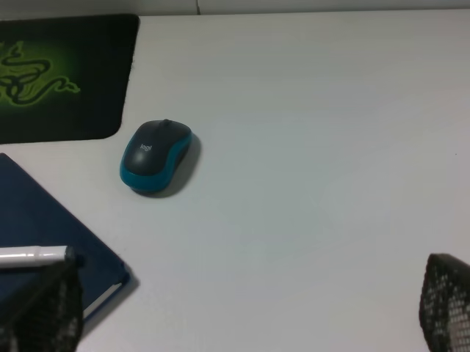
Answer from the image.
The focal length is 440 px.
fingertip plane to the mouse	30.9 cm
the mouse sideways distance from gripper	Left by 7.9 cm
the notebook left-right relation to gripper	Left
